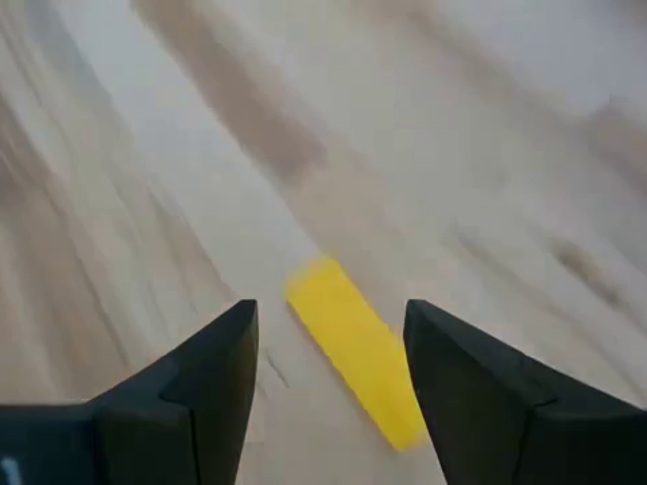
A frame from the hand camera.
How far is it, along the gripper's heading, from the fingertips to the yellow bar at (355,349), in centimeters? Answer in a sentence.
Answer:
The yellow bar at (355,349) lies ahead of the gripper tips, along the gripper axis, by 6.9 cm.
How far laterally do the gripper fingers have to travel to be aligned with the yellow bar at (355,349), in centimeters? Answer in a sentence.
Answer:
The sideways correction needed to align the end effector with the yellow bar at (355,349) is 1.8 cm right.
